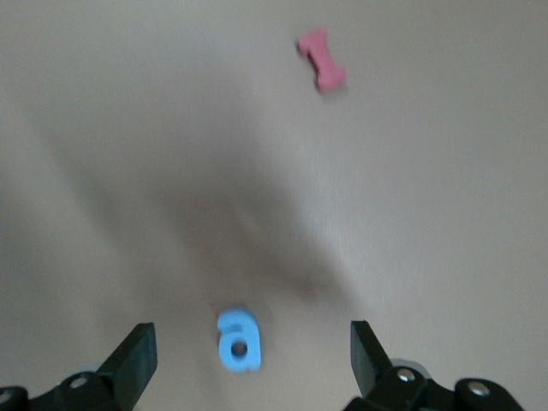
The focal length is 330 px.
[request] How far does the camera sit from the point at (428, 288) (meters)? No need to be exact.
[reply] It's about 0.20 m away.
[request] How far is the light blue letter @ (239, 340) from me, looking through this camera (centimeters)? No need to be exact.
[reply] It's roughly 19 cm from the lens.
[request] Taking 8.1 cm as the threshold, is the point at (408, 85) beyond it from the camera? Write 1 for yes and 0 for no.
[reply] 1
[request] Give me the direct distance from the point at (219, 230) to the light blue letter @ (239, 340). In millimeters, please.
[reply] Around 63 mm, point to point.
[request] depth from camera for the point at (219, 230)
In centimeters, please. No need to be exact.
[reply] The depth is 19 cm.
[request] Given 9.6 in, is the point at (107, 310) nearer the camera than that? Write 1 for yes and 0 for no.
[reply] 1
